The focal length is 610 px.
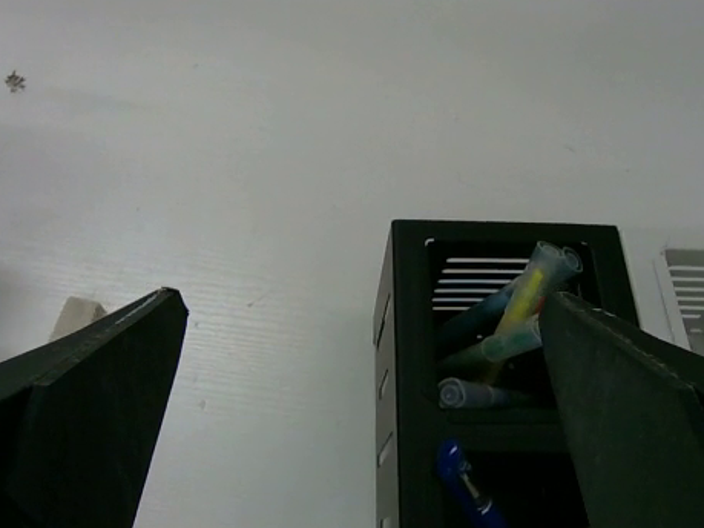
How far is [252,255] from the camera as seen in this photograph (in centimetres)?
40.9

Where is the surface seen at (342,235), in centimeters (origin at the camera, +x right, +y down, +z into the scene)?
(-0.6, -2.0, 41.7)

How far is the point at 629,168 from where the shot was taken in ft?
1.477

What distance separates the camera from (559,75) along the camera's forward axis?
1.596 feet

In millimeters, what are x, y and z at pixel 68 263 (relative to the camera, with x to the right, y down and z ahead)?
(-188, -1, 401)

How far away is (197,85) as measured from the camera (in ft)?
1.538

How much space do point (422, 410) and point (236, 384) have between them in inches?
6.49

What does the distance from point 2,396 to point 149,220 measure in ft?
1.144

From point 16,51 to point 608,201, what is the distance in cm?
47.8

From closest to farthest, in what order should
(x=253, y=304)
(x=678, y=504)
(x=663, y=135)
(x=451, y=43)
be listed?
1. (x=678, y=504)
2. (x=253, y=304)
3. (x=663, y=135)
4. (x=451, y=43)

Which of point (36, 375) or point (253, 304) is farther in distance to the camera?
point (253, 304)

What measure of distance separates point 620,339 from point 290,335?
29.4 centimetres

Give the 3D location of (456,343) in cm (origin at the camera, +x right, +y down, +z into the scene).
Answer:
(5.5, 4.2, 32.4)

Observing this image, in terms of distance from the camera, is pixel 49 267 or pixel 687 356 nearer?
pixel 687 356

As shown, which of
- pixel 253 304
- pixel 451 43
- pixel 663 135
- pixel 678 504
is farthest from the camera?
pixel 451 43

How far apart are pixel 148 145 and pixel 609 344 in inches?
15.85

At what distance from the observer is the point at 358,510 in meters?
0.345

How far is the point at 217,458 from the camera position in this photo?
0.354 meters

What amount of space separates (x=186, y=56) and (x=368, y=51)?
0.149 m

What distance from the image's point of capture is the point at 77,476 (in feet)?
0.327

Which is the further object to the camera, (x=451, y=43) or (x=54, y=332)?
(x=451, y=43)

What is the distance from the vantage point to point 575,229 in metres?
0.278

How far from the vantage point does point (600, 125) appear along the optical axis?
1.531 ft
